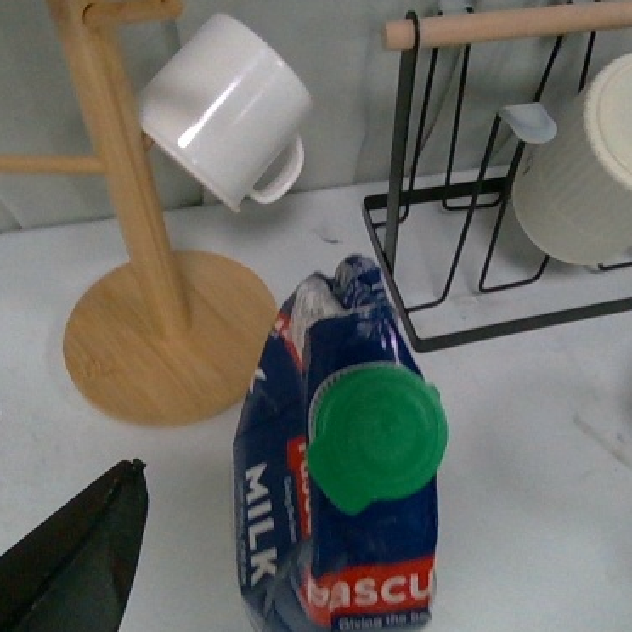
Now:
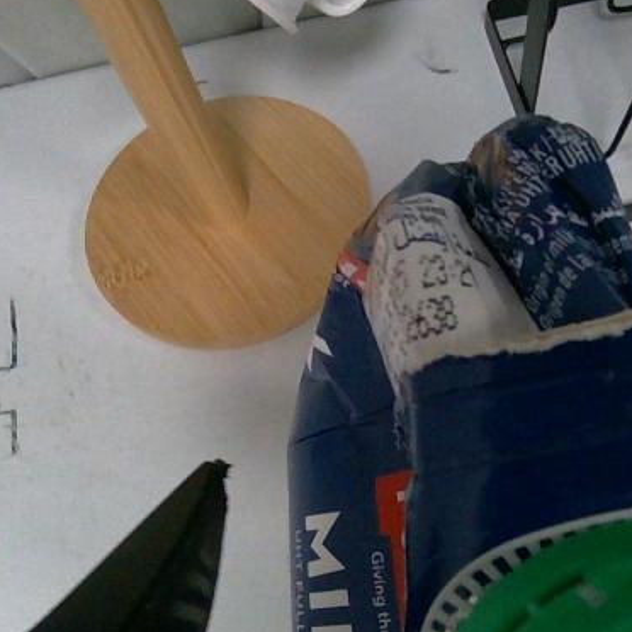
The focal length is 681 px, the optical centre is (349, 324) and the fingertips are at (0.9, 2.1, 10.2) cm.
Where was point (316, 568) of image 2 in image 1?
[252, 497]
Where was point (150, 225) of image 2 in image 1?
[115, 337]
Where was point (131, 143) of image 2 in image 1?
[102, 279]
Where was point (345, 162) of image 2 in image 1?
[262, 299]
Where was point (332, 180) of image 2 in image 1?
[252, 311]
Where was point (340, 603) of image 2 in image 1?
[266, 510]
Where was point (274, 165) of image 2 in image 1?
[210, 299]
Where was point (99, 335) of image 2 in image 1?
[68, 417]
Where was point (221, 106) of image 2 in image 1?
[173, 257]
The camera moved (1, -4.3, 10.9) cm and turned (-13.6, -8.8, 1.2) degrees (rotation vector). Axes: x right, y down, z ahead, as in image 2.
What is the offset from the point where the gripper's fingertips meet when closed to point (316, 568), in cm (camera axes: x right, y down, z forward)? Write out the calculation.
In image 1: (252, 497)
Lens distortion: small
With the camera's turn undone = (252, 497) rotated by (13.6, 8.8, -1.2) degrees = (361, 331)
Parallax in y = 331 - 568 = -237 px
Pixels from centre = 331 - 324 = 7 px
Depth = (focal length * move down - pixels from centre * move ahead) / parallax = (681 * (-4.3) - 7 * 10.9) / (-237) = (-2928.3 - 76.3) / (-237) = -3004.6 / (-237) = 12.7 cm
Right of the camera = (x - centre x) * depth / focal length = (316 - 349) * 12.7 / 681 = -0.6 cm
Down from the camera = (y - centre y) * depth / focal length = (568 - 324) * 12.7 / 681 = 4.6 cm
Offset = (right, down, depth) - fingertips = (-0.6, 4.6, 12.7) - (0.9, 2.1, 10.2) = (-1.5, 2.5, 2.5) cm
Would the fingertips close on that exact spot? no
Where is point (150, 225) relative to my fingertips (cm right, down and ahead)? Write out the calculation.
In image 1: (115, 337)
Lens distortion: small
With the camera's turn undone = (115, 337) rotated by (13.6, 8.8, -1.2) degrees = (222, 179)
Parallax in x = 222 - 150 = 72 px
Pixels from centre = 222 - 349 = -127 px
Depth = (focal length * move right - pixels from centre * move ahead) / parallax = (681 * 1 - (-127) * 10.9) / 72 = (681 - (-1384.3)) / 72 = 2065.3 / 72 = 28.7 cm
Right of the camera = (x - centre x) * depth / focal length = (150 - 349) * 28.7 / 681 = -8.4 cm
Down from the camera = (y - centre y) * depth / focal length = (225 - 324) * 28.7 / 681 = -4.2 cm
Offset = (right, down, depth) - fingertips = (-8.4, -4.2, 28.7) - (0.9, 2.1, 10.2) = (-9.3, -6.3, 18.5) cm
Would the fingertips close on that exact spot? no
